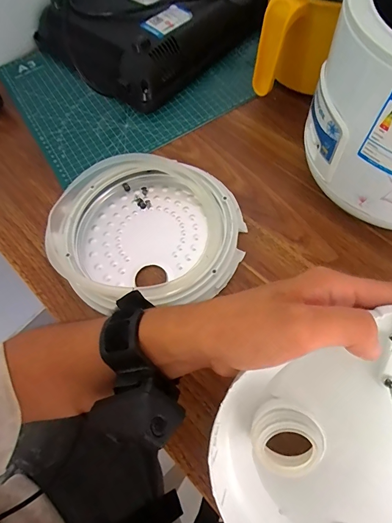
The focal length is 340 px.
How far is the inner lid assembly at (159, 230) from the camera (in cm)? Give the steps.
Edges: (45, 231), (247, 231)
Actual size ≈ 21.9 cm
Size in the image = 247 − 45 = 202 px
Distance = focal length × actual size / size in the image = 340 × 21.9 / 202 = 36.9 cm
